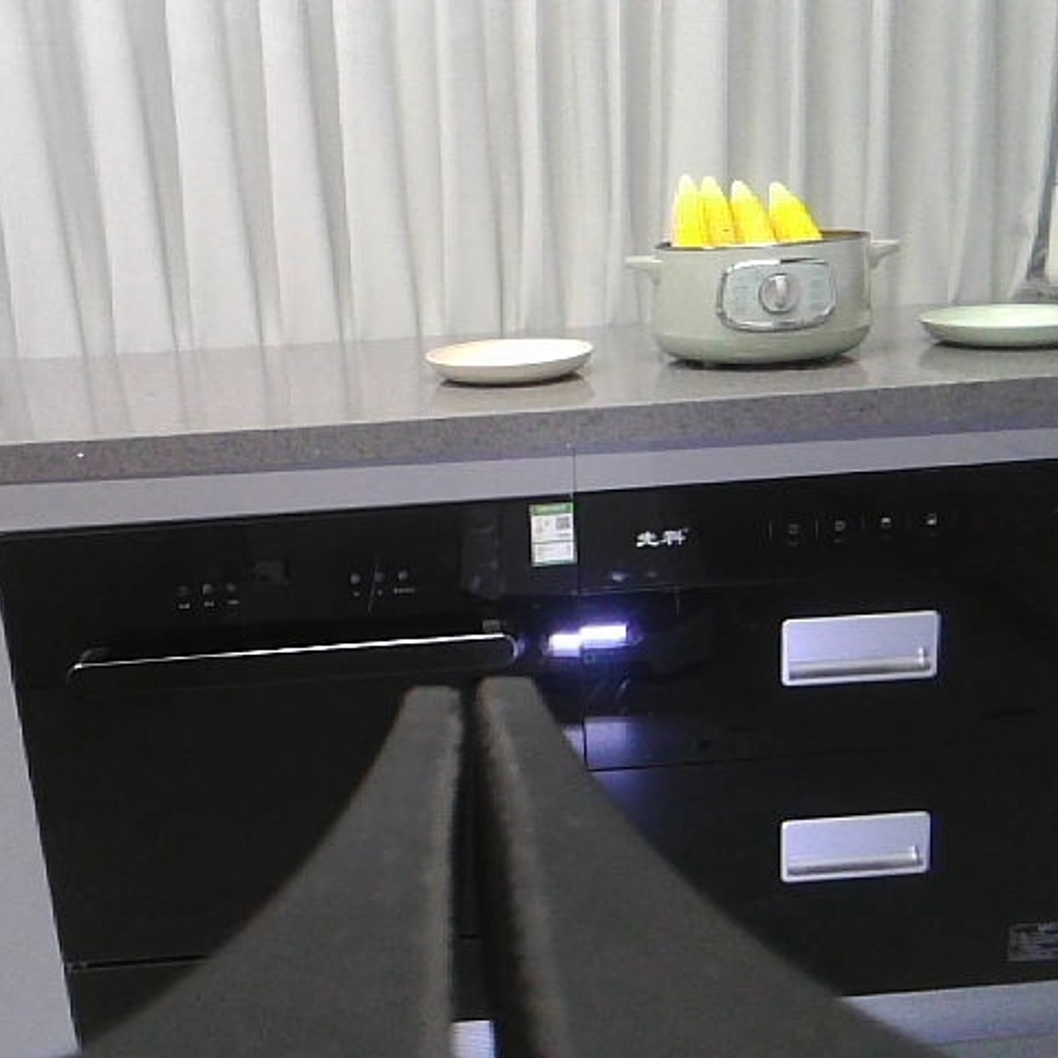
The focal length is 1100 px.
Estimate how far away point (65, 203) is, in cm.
164.3
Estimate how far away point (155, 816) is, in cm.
116.9
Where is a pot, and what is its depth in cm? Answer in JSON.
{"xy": [750, 303], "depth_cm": 115.3}
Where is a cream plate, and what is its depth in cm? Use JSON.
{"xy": [501, 362], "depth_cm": 130.8}
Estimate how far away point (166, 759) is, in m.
1.151
